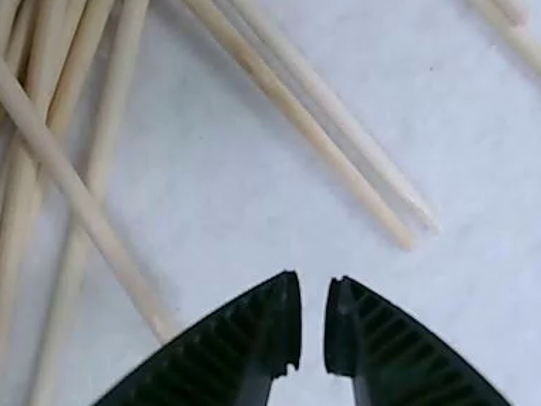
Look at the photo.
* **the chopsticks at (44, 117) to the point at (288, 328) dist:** 0.09 m
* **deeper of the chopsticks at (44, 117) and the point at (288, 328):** The chopsticks at (44, 117)
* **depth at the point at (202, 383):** 0.10 m
